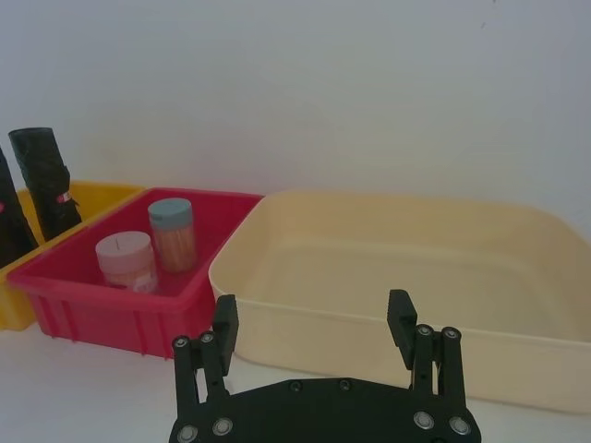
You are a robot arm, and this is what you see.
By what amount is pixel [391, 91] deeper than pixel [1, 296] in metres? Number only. 0.115
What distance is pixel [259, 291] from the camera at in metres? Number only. 0.423
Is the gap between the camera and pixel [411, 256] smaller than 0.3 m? no
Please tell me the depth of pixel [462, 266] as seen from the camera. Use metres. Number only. 0.463
